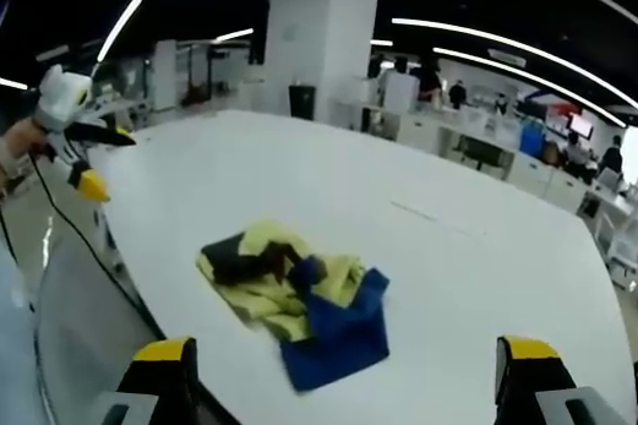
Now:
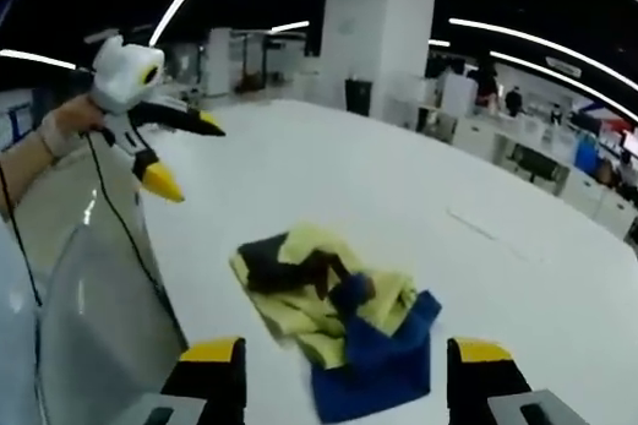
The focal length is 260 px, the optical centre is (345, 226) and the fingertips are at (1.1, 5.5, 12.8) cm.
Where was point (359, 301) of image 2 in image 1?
[312, 281]
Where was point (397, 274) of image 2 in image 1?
[345, 256]
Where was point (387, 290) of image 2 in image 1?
[337, 270]
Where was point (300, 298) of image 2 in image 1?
[262, 285]
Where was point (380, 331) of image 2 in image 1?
[335, 304]
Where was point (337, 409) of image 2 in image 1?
[308, 377]
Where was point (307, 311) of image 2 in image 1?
[270, 296]
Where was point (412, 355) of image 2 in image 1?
[367, 323]
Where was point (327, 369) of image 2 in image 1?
[293, 341]
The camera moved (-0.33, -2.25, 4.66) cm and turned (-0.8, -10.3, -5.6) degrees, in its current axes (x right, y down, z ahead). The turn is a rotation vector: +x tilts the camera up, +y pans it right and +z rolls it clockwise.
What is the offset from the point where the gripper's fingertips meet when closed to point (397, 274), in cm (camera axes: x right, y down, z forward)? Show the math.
Same point in image 1: (345, 256)
Lens distortion: too large to triangulate
Depth by eye ≈ 34.6 cm
Right of the camera ≈ 7.1 cm
Down from the camera ≈ 6.6 cm
Offset = (right, down, depth) − fingertips = (7.1, 6.6, 34.6) − (1.1, 5.5, 12.8) = (6.0, 1.1, 21.8) cm
Would closing now pinch that exact spot? no
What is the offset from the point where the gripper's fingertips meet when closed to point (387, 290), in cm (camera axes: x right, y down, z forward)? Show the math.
Same point in image 1: (337, 270)
Lens distortion: too large to triangulate
Depth by eye ≈ 32.6 cm
Right of the camera ≈ 5.5 cm
Down from the camera ≈ 8.3 cm
Offset = (right, down, depth) − fingertips = (5.5, 8.3, 32.6) − (1.1, 5.5, 12.8) = (4.4, 2.8, 19.8) cm
Would closing now pinch that exact spot? no
